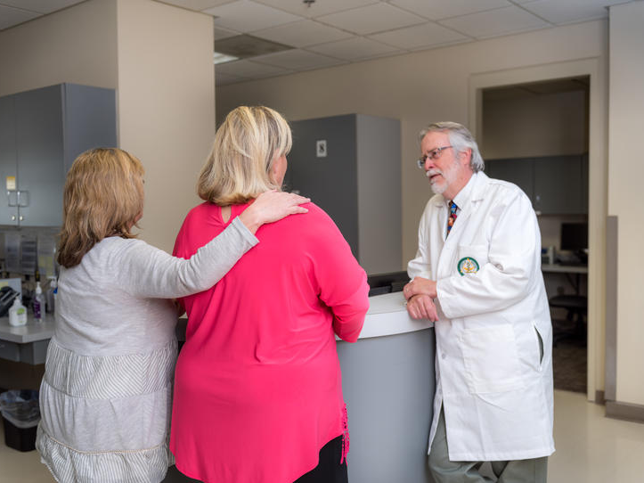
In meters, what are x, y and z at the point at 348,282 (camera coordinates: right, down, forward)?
(0.07, 0.10, 1.51)

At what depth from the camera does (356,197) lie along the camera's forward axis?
488 centimetres

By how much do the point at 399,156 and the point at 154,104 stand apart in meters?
2.32

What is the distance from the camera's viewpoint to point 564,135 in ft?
23.3

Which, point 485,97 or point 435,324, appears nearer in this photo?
point 435,324

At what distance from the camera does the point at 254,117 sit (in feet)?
4.98

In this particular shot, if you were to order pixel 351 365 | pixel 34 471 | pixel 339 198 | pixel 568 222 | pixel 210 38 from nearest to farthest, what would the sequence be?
pixel 351 365
pixel 34 471
pixel 210 38
pixel 339 198
pixel 568 222

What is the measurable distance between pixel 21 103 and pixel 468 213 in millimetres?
2628

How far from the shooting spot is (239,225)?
4.71 ft

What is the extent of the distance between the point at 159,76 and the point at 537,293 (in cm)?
273

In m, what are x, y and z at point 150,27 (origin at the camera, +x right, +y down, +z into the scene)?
(-1.07, -1.33, 3.80)

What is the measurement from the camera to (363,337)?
209 cm

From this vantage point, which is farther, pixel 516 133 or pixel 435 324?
pixel 516 133

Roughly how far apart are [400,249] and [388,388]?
329 cm

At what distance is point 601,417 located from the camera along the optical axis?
4.09m

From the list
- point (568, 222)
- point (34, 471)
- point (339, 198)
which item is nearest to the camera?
point (34, 471)

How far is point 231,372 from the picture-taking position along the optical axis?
59.3 inches

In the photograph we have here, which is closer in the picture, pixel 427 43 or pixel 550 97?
pixel 427 43

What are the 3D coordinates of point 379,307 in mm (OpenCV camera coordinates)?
(204, 237, 2188)

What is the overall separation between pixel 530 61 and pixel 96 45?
307 cm

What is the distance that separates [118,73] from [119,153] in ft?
7.20

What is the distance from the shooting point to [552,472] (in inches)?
127

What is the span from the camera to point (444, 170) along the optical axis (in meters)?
2.35
